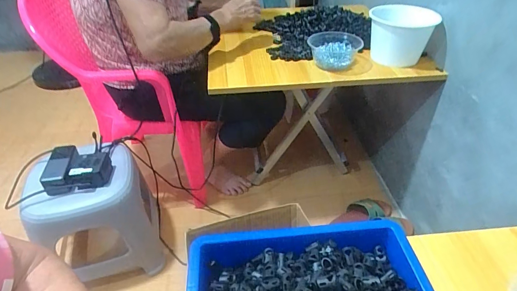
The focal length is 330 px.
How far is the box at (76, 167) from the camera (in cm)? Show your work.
Edge pixels: (39, 180), (113, 166)
True span ≈ 18.8 cm
Span in the image = √((113 - 39)² + (180 - 166)²) = 75 px
Depth = focal length · true span / span in the image = 330 · 18.8 / 75 = 82.7 cm
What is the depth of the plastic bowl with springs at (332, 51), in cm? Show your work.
Edge pixels: (307, 43), (363, 43)
True span ≈ 14.6 cm
Span in the image = 363 - 307 = 56 px
Depth = focal length · true span / span in the image = 330 · 14.6 / 56 = 86.0 cm
